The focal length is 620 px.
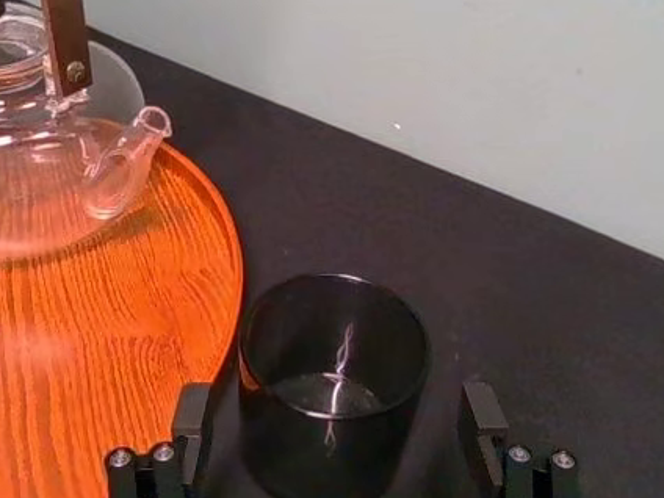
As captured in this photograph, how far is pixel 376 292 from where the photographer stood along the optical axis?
237mm

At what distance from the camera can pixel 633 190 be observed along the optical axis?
0.36 metres

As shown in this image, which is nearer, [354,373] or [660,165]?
[354,373]

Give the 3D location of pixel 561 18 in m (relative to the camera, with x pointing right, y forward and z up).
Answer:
(0.126, 0.334, 0.127)

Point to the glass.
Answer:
(331, 387)

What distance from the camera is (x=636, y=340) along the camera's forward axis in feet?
1.01

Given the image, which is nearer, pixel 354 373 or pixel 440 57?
pixel 354 373

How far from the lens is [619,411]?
27.4 cm

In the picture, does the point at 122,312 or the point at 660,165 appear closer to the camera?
the point at 122,312

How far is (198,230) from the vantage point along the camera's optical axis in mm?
334

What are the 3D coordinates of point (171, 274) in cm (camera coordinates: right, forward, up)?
(-8.0, 30.6, -1.3)

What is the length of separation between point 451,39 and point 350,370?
22.1cm

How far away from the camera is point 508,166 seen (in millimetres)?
396

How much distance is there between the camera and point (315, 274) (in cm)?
23.6

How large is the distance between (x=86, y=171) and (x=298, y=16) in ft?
0.71

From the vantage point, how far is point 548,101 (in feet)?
1.18

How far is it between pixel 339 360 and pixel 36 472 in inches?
4.78

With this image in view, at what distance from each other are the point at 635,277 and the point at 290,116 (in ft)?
0.83
